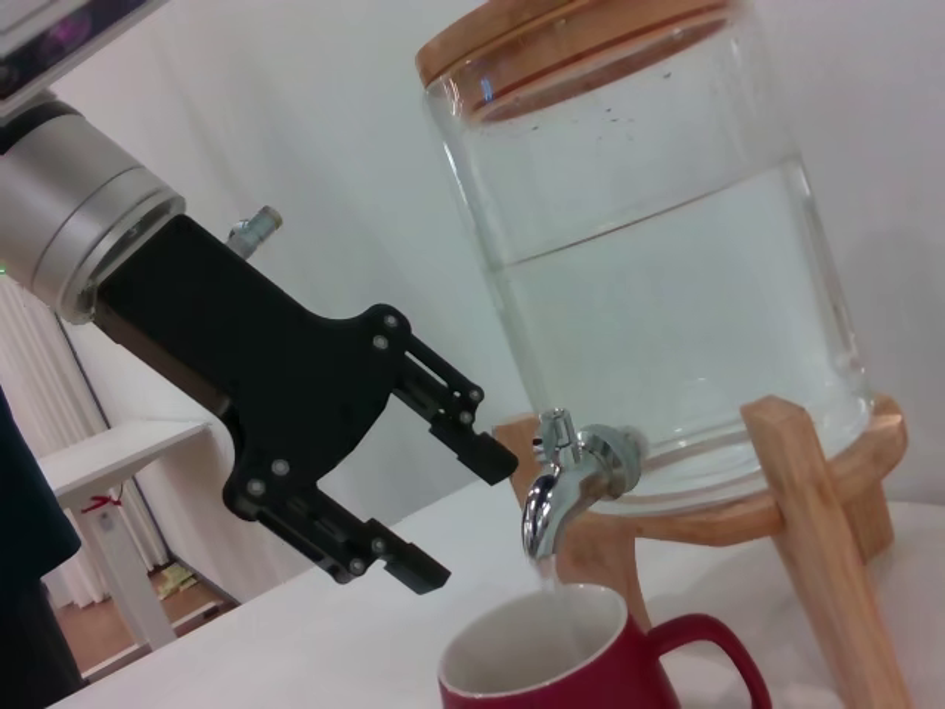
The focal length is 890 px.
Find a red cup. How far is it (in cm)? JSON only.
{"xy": [569, 649], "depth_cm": 40.6}
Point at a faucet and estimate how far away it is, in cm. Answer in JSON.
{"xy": [595, 464], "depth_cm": 39.0}
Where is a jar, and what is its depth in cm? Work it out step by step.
Location: (622, 151)
Edge pixels: (491, 288), (810, 187)
Size in the image = √((810 - 491)² + (288 - 187)²) = 335 px
Real size ≈ 14.5 cm
Distance from the camera = focal length · real size / size in the image = 890 · 14.5 / 335 = 38.5 cm
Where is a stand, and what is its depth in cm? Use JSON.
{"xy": [821, 510], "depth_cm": 34.8}
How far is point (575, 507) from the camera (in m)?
0.384
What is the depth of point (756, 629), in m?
0.487
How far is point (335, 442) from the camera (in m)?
0.315
